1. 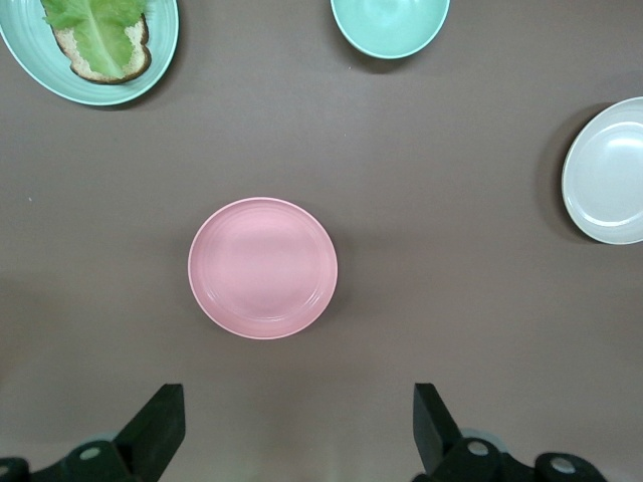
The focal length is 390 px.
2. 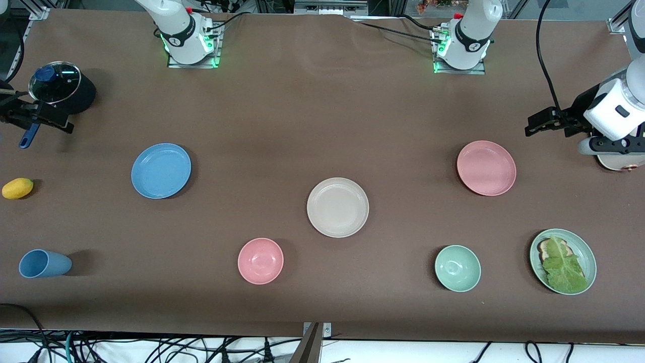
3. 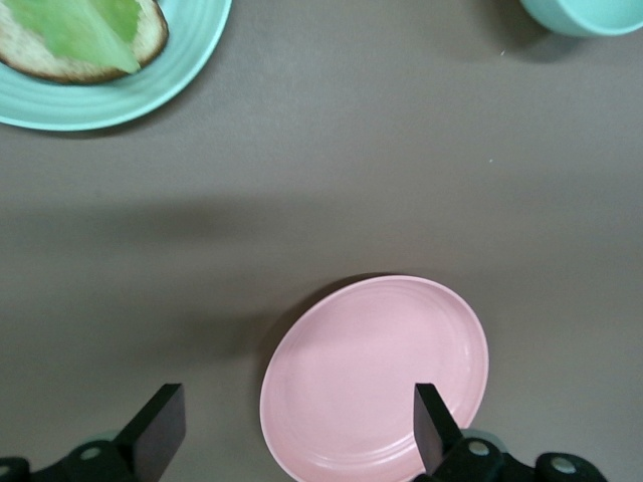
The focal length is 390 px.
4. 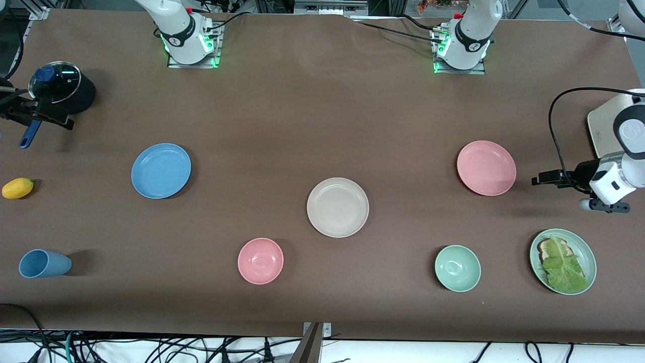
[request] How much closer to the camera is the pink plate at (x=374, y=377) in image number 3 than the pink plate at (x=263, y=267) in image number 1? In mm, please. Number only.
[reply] 206
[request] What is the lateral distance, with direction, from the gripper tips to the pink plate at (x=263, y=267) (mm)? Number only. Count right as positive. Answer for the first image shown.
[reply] -75
